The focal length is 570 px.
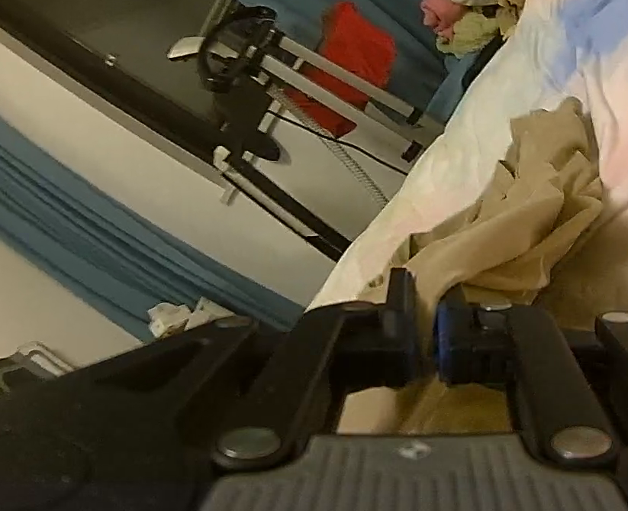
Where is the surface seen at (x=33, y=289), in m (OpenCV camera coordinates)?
(-1.221, 0.195, 2.249)

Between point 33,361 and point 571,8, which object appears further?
point 33,361

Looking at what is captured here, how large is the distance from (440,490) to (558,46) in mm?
499

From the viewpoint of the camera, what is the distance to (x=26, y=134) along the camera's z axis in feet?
6.94

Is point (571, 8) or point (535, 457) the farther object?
point (571, 8)

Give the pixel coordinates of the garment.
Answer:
(530, 221)

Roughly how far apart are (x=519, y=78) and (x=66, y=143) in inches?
79.43

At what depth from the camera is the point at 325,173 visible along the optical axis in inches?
76.60

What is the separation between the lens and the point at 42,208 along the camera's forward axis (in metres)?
2.19

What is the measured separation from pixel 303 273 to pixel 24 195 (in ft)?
4.00

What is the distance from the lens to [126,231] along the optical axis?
85.87 inches

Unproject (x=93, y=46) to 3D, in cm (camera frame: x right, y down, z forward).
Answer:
(-90.4, -77.1, 202.4)

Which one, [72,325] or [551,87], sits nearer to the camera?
[551,87]

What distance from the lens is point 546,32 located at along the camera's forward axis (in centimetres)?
48.0

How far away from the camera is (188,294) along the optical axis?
227.4 centimetres

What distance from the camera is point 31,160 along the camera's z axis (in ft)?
6.85

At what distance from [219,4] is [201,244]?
0.93 meters

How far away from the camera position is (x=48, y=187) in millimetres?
2147
